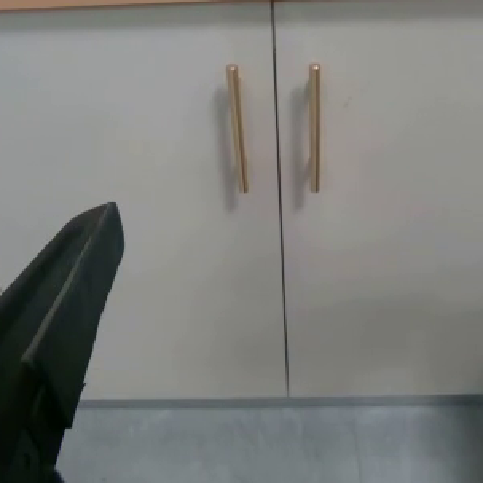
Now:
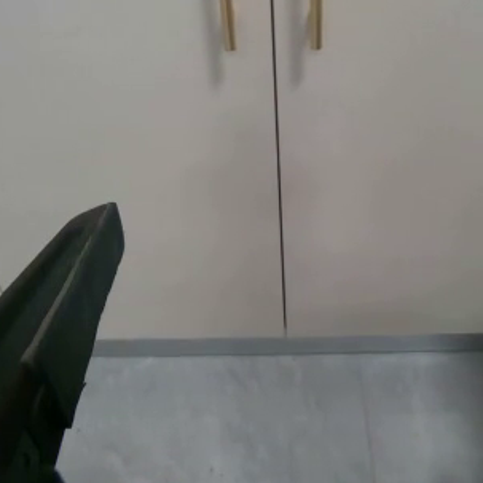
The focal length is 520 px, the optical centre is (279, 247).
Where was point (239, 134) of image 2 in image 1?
[249, 246]
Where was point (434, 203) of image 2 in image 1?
[416, 296]
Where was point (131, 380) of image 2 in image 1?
[149, 431]
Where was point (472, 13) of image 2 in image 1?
[445, 160]
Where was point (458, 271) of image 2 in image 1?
[439, 347]
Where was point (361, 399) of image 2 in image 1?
[354, 449]
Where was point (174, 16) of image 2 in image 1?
[196, 162]
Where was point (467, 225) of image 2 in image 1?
[446, 312]
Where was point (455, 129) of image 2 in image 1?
[433, 242]
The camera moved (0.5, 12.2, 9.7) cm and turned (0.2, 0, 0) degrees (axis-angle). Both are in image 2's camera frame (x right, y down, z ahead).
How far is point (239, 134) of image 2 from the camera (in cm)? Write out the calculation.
Same point in image 1: (249, 246)
Lens distortion: small
With the camera's turn undone = (249, 246) rotated by (-0.2, 0, 0) degrees = (249, 248)
Disparity in y = 248 - 134 = 114 px
Pixels from centre = 248 - 247 = 1 px
Depth = (focal length * move down - pixels from centre * move ahead) / disparity = (520 * 12.2 - 1 * 9.7) / 114 = (6344 - 9.7) / 114 = 6334.3 / 114 = 55.6 cm
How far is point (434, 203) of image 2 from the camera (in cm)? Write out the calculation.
Same point in image 1: (416, 296)
Lens distortion: small
With the camera's turn undone = (416, 296) rotated by (-0.2, 0, 0) degrees = (416, 298)
Disparity in y = 298 - 203 = 95 px
Pixels from centre = 298 - 247 = 51 px
Depth = (focal length * move down - pixels from centre * move ahead) / disparity = (520 * 12.2 - 51 * 9.7) / 95 = (6344 - 494.7) / 95 = 5849.3 / 95 = 61.6 cm
